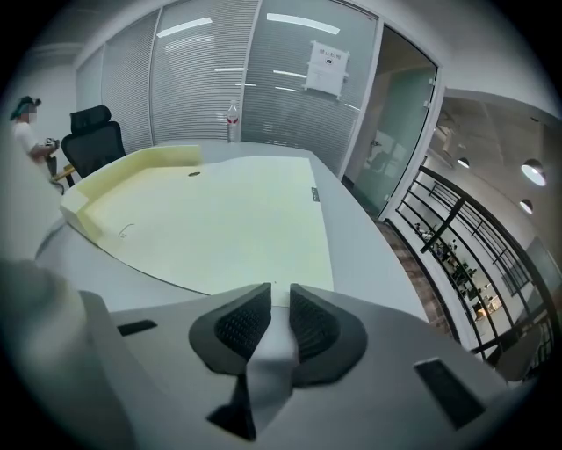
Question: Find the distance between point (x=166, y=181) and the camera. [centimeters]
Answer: It's roughly 22.3 centimeters from the lens.

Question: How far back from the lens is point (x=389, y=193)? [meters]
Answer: I'd estimate 1.461 meters.

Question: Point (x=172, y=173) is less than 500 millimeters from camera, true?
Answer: Yes.

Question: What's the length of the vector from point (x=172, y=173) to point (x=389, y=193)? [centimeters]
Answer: Close to 208.0 centimeters.

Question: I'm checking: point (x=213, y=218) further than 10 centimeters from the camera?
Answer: Yes.

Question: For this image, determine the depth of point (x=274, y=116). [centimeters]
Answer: That's 98.6 centimeters.

